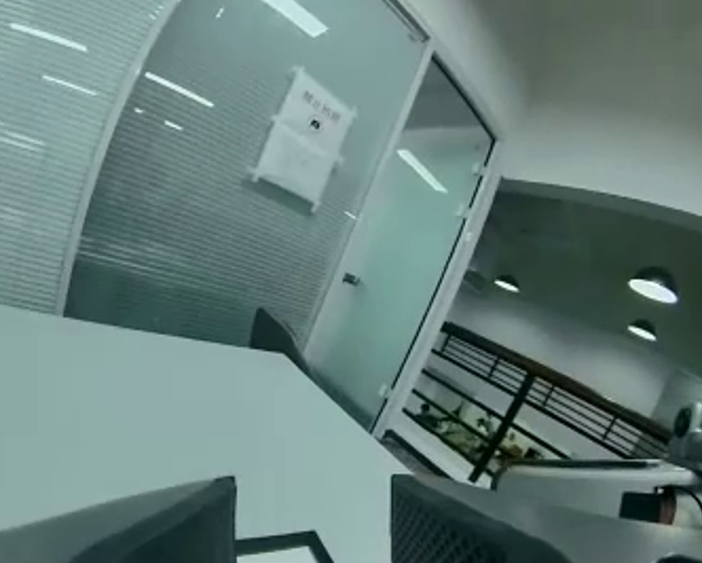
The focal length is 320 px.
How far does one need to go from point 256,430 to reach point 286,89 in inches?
34.32

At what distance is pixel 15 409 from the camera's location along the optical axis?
0.164 m

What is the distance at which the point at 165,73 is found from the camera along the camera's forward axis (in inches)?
24.63

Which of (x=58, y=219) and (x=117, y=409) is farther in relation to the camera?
(x=58, y=219)

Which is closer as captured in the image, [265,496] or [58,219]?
[265,496]

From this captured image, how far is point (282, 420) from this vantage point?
36.4 centimetres

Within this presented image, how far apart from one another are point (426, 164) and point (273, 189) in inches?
36.00

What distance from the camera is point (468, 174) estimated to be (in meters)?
1.536

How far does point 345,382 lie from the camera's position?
1.690 m

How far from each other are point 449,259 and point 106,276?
4.476ft

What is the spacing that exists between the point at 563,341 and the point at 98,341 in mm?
3507

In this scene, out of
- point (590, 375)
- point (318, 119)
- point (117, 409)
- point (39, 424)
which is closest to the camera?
point (39, 424)

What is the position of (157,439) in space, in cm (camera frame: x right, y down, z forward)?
(-17.1, 13.7, 22.9)

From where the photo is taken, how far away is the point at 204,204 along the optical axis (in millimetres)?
780

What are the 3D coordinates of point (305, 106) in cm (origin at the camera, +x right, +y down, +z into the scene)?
(-12.0, -50.6, 88.2)

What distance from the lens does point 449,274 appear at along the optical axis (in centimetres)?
152.7

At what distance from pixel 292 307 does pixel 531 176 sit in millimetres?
1560

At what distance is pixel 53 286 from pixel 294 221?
2.233 feet

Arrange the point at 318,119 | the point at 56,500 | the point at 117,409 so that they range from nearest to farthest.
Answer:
the point at 56,500 < the point at 117,409 < the point at 318,119

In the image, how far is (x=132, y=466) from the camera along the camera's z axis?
185mm

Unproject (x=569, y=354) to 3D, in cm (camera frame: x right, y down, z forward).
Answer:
(212.6, 63.3, 278.3)

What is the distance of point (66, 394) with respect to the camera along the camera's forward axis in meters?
0.215

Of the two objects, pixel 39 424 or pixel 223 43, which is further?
pixel 223 43
